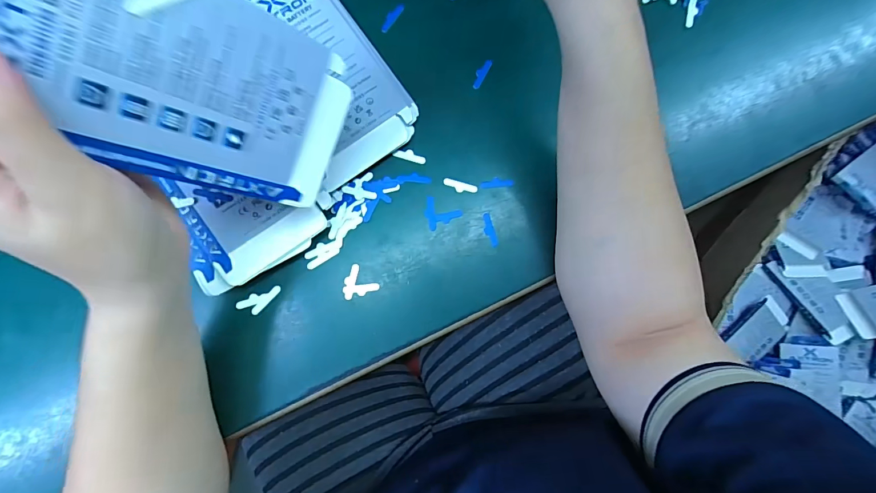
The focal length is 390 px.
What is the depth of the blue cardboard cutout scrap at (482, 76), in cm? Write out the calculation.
Edge pixels: (490, 60), (473, 88)
True size ≈ 2.7 cm
Size in the image = √((490 − 473)² + (88 − 60)²) = 33 px
Distance from the camera = focal length × true size ÷ size in the image = 390 × 2.7 ÷ 33 = 31.9 cm
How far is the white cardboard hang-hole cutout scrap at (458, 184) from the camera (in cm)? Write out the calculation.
Edge pixels: (443, 181), (477, 191)
True size ≈ 2.8 cm
Size in the image = √((477 − 443)² + (191 − 181)²) = 35 px
Distance from the camera = focal length × true size ÷ size in the image = 390 × 2.8 ÷ 35 = 31.2 cm
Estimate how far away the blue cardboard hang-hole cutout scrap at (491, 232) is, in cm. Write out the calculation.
Edge pixels: (483, 213), (494, 247)
True size ≈ 2.7 cm
Size in the image = √((494 − 483)² + (247 − 213)²) = 36 px
Distance from the camera = focal length × true size ÷ size in the image = 390 × 2.7 ÷ 36 = 29.2 cm
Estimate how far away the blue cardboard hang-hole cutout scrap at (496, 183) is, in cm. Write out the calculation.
Edge pixels: (479, 185), (514, 182)
True size ≈ 2.7 cm
Size in the image = √((514 − 479)² + (185 − 182)²) = 35 px
Distance from the camera = focal length × true size ÷ size in the image = 390 × 2.7 ÷ 35 = 30.1 cm
